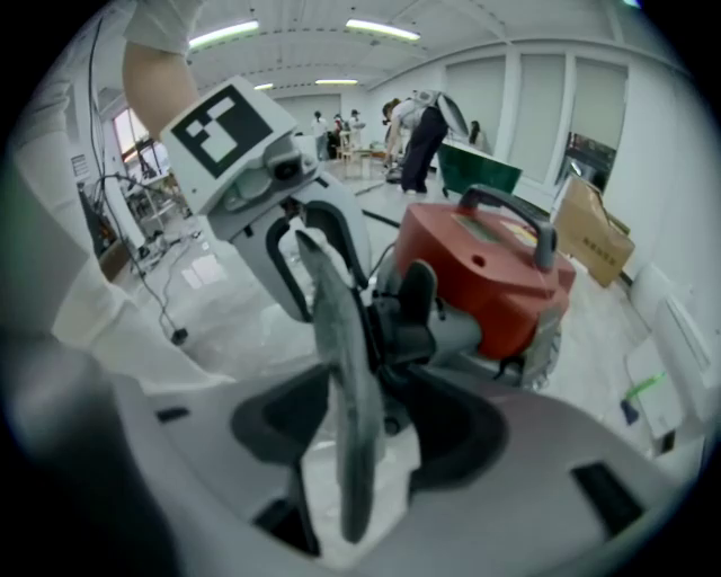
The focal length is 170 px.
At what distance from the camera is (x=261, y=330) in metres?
0.54

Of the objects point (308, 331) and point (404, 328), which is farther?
point (308, 331)

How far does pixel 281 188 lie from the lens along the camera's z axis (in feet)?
0.39

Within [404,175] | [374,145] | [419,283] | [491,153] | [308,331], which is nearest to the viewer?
[419,283]

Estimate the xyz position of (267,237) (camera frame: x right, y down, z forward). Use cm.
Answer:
(-7.9, -3.8, 12.5)

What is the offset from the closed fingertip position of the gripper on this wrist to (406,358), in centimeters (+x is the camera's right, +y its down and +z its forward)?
(3.9, 0.5, 1.7)

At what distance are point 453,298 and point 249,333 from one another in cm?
65.3

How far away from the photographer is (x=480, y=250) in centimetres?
12.5

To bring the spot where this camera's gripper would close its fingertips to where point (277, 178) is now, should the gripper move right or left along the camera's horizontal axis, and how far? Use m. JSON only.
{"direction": "left", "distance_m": 0.057}

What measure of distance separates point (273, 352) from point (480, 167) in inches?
94.30

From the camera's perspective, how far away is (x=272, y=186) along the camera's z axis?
11.1 cm

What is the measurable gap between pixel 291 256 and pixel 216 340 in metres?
0.54

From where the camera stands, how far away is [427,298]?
0.11m

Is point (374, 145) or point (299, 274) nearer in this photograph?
point (299, 274)

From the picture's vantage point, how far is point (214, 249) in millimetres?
852

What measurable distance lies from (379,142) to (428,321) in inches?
255.10

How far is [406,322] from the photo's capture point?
0.409ft

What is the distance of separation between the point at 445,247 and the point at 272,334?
23.42 inches

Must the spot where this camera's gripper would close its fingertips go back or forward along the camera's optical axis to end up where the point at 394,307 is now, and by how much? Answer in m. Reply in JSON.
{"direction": "forward", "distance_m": 0.029}

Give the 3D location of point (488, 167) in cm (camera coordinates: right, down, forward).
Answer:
(133.6, -126.0, 136.9)

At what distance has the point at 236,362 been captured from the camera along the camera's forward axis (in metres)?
0.45

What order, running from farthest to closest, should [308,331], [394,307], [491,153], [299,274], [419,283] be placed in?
[491,153], [299,274], [308,331], [394,307], [419,283]

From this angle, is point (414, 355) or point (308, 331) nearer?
point (414, 355)

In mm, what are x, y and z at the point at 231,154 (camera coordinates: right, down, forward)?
(-88, -86, 79)

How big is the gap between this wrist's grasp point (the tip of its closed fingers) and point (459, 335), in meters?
0.09

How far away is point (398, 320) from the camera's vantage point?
127mm

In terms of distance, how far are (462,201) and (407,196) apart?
1692mm
